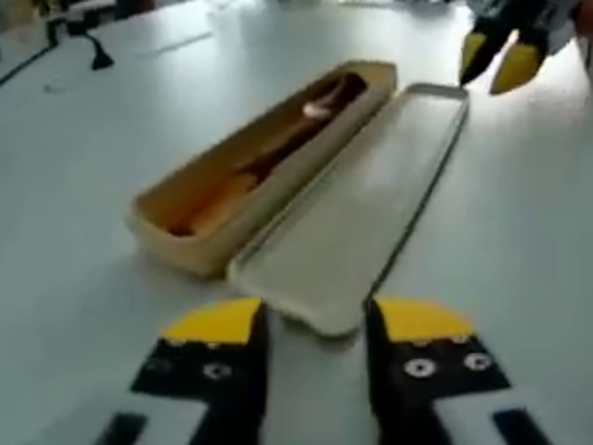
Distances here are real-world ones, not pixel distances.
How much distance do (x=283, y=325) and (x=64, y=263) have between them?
11.5 cm

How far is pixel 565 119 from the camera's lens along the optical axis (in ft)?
0.790

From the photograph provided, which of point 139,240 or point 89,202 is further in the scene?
point 89,202

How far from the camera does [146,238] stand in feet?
0.552

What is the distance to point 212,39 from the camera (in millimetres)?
588

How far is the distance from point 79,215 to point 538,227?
0.239 meters

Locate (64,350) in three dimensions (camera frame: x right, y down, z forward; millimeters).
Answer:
(-90, 56, 135)

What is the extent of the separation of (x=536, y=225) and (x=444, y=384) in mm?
121

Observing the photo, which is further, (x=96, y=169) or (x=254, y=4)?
(x=254, y=4)

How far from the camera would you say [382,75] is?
298 millimetres

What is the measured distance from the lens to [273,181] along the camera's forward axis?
0.182 m

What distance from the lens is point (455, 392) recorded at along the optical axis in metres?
0.074

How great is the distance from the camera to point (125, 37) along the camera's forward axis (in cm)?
72.0

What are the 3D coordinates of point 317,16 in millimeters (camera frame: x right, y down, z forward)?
(37, -382, 679)

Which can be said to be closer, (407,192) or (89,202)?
(407,192)

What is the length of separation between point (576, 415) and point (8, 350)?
0.204 meters

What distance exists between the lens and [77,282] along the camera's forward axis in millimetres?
166

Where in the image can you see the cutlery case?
(210, 215)
